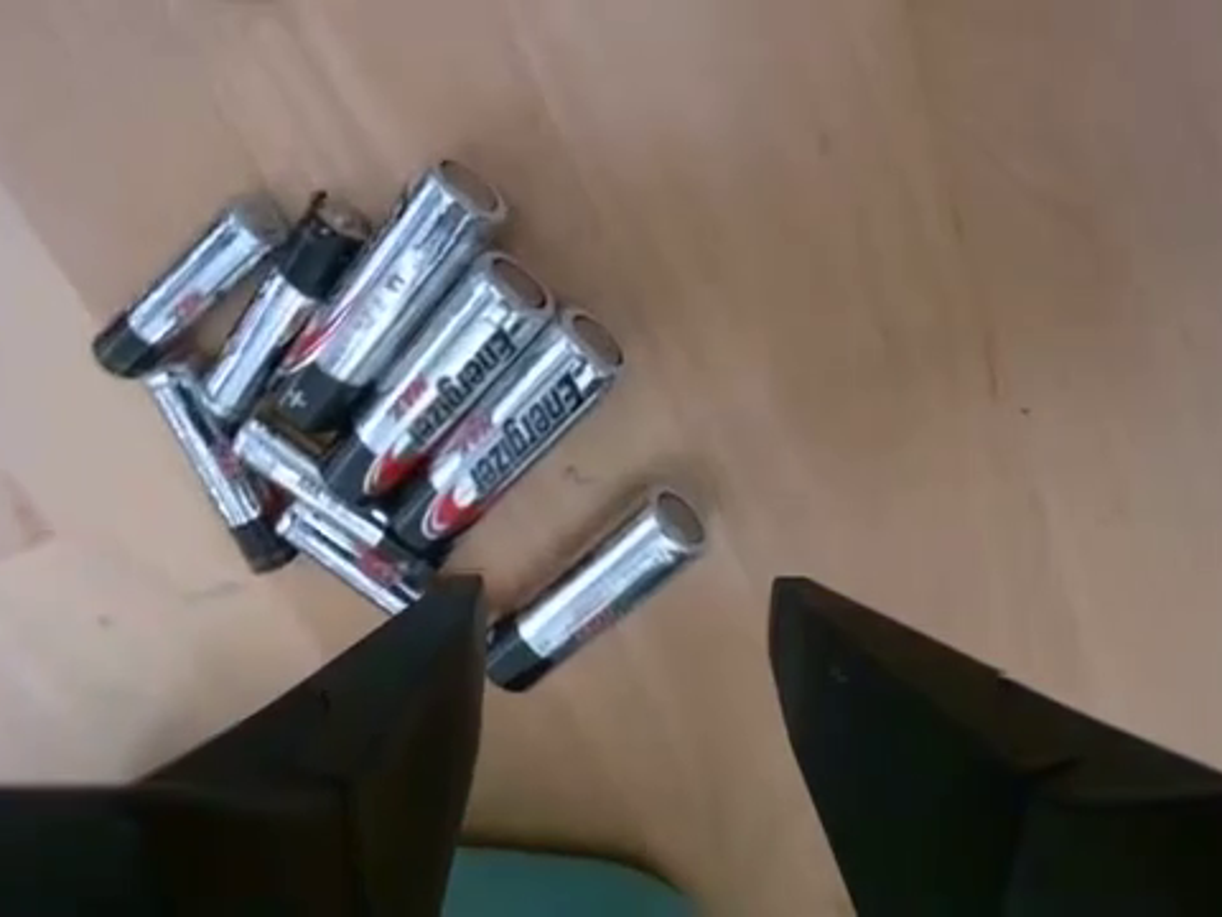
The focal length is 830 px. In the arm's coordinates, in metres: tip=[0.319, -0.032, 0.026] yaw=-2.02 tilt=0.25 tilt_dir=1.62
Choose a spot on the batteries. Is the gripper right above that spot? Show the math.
Batteries: pixel (395, 385)
Going straight down, the gripper lands at: (671, 516)
Offset right in the image: about -0.044 m
Offset up in the image: about 0.020 m
Image right, in the arm's axes = (cos(yaw), sin(yaw)) = (cos(-2.02), sin(-2.02)) = (-0.434, -0.901)
Image up, in the arm's axes = (-sin(yaw), cos(yaw)) = (0.901, -0.434)
Move = offset right * image right + offset up * image up = -0.044 * (-0.434, -0.901) + 0.020 * (0.901, -0.434) = (0.037, 0.031) m
Goal = tip + move = (0.319, -0.032) + (0.037, 0.031) = (0.356, -0.001) m
Length of the move = sqrt(0.037^2 + 0.031^2) = 0.048 m
Lined up (within 0.02 m)? 0.048 >= 0.02, so no
